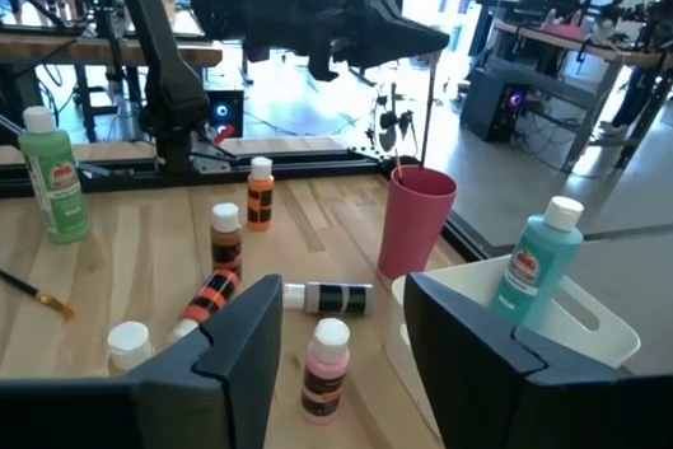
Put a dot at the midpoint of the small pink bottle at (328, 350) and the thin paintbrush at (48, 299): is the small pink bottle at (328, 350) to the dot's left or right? right
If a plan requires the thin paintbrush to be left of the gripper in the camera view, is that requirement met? yes
